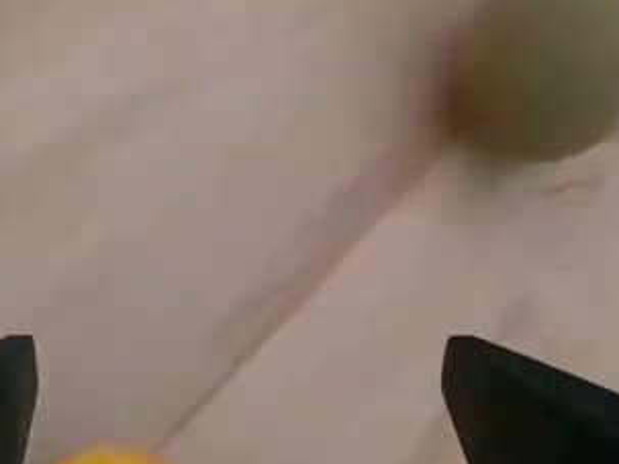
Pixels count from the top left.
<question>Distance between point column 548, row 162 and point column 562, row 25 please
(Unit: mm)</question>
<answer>They're about 60 millimeters apart.</answer>
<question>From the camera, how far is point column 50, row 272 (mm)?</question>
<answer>About 147 millimeters from the camera.</answer>
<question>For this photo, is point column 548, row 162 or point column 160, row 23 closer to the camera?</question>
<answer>Point column 160, row 23 sits closer.</answer>
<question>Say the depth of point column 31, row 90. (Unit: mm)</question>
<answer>It's about 160 millimeters away.</answer>
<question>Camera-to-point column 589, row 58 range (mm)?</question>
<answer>About 199 millimeters from the camera.</answer>
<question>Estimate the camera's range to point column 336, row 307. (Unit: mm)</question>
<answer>It's roughly 183 millimeters from the lens.</answer>
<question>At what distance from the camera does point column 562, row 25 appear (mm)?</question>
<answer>Estimated at 198 millimeters.</answer>
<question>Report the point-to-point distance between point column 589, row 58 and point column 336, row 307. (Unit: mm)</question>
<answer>I get 97 millimeters.</answer>
